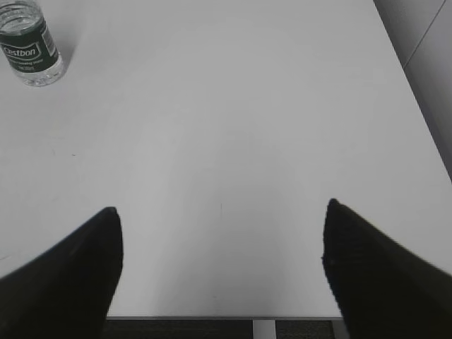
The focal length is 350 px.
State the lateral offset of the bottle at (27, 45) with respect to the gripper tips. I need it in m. Left 0.212 m
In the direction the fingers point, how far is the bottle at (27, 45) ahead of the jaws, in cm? ~30.9 cm
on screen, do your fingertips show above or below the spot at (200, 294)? Above
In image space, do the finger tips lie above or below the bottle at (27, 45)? Below
